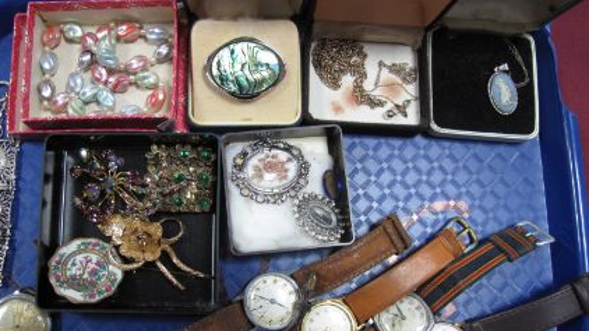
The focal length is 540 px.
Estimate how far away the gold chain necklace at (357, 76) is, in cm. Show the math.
Opposite edges: (308, 81), (418, 81)
Physical size: about 7.1 cm
Apparent size = 418 - 308 = 110 px
Distance from the camera = focal length * physical size / apparent size = 540 * 7.1 / 110 = 34.9 cm
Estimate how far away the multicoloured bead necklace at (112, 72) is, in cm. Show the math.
Opposite edges: (38, 61), (171, 61)
Physical size: about 8.5 cm
Apparent size = 171 - 38 = 133 px
Distance from the camera = focal length * physical size / apparent size = 540 * 8.5 / 133 = 34.5 cm
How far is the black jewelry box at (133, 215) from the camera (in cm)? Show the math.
Opposite edges: (39, 225), (218, 225)
Physical size: about 10.7 cm
Apparent size = 218 - 39 = 179 px
Distance from the camera = focal length * physical size / apparent size = 540 * 10.7 / 179 = 32.3 cm
